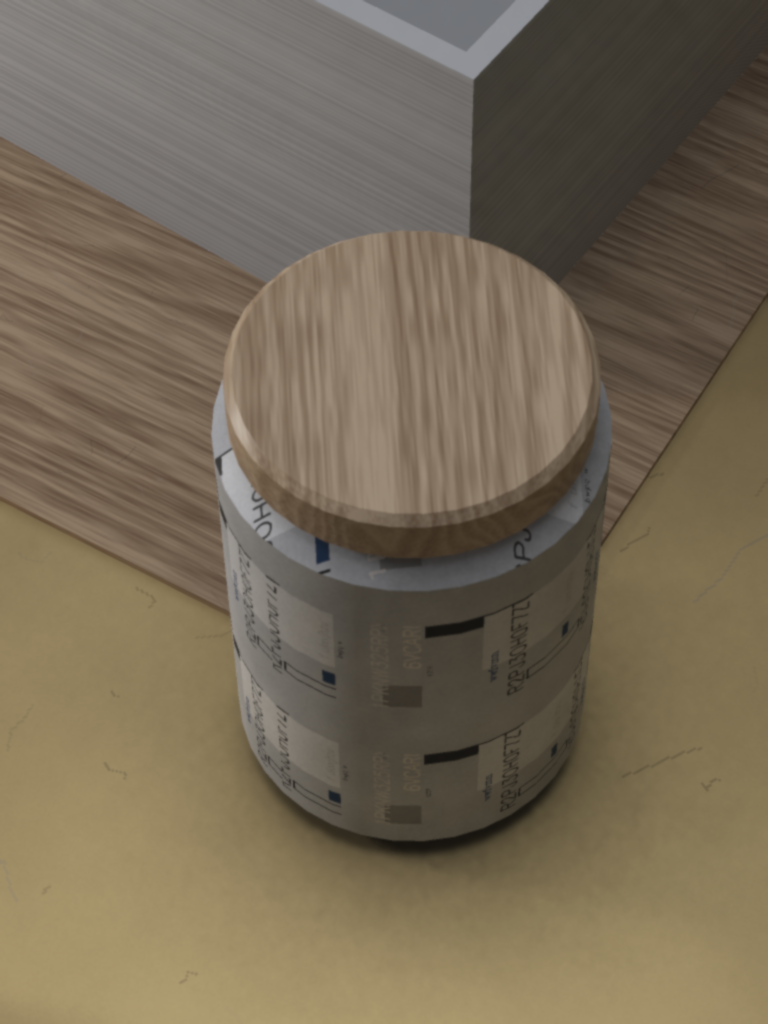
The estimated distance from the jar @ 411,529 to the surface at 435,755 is 3.4 in.
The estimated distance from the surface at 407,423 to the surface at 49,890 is 6.6 in.
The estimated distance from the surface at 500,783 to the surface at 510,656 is 2.2 in.
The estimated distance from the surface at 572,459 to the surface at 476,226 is 5.6 in.
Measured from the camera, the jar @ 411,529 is 20.5 in away.
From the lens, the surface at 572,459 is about 20.9 in away.
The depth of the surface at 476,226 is 25.9 in.
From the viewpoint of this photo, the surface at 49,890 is 24.6 in away.
